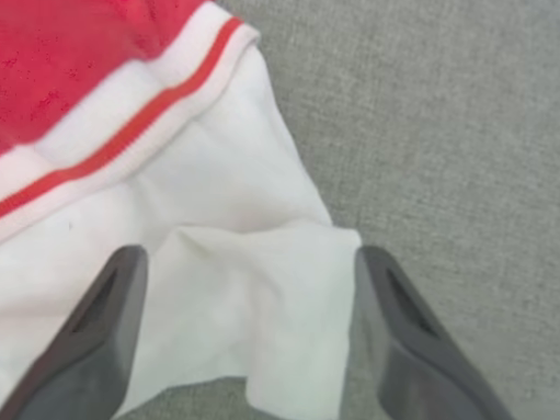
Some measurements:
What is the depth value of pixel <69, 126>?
117 millimeters
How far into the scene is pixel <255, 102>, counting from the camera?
135 millimeters
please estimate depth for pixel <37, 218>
119 millimeters
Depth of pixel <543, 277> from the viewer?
175 millimeters
